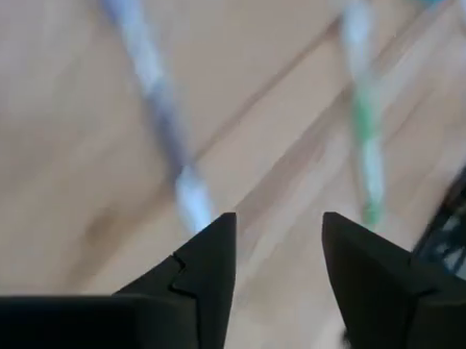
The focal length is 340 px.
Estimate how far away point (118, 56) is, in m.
0.176
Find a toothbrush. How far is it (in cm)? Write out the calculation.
Location: (356, 22)
Edge pixels: (353, 1), (373, 225)
Size in the image = √((373 − 353)² + (225 − 1)²) = 225 px
Actual size ≈ 18.7 cm
Distance = focal length × actual size / size in the image = 340 × 18.7 / 225 = 28.3 cm
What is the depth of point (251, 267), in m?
0.236
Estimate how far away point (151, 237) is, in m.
0.196
